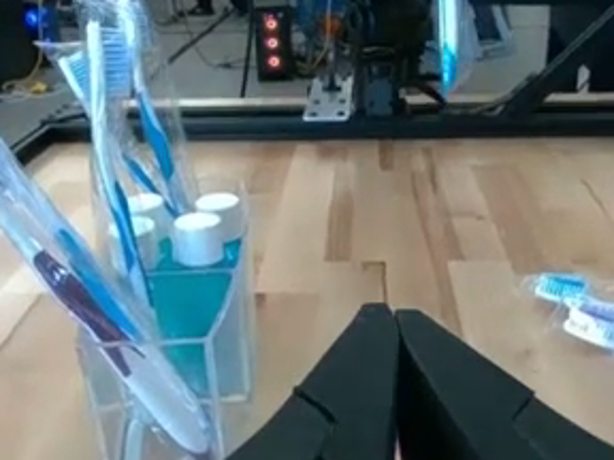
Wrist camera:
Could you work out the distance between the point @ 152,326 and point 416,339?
Estimated: 24.5 cm.
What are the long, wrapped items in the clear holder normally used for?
Brushing teeth
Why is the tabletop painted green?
It isn't; it's light brown wood.
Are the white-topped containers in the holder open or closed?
They are closed with white caps.
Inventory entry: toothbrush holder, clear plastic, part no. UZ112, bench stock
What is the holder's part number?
UZ112
